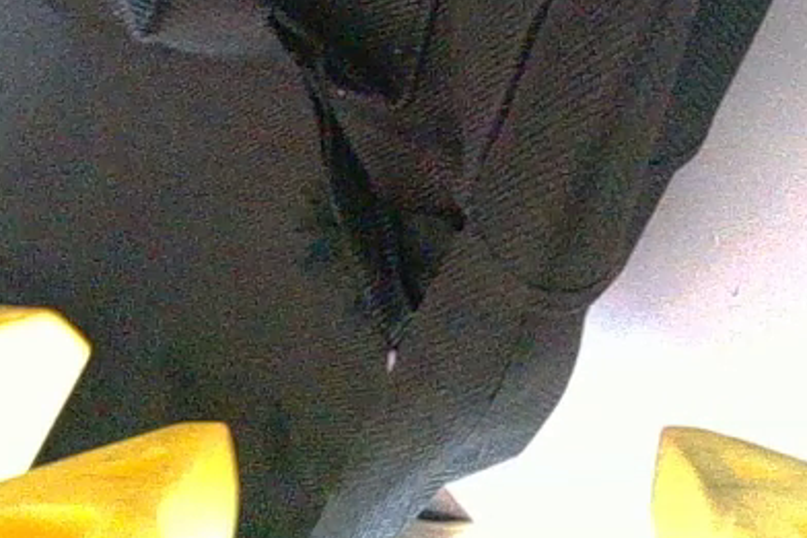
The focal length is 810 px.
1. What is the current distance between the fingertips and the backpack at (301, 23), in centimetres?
roughly 8.4 centimetres
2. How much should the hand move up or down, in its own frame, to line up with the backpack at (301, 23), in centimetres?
up: 3.1 centimetres
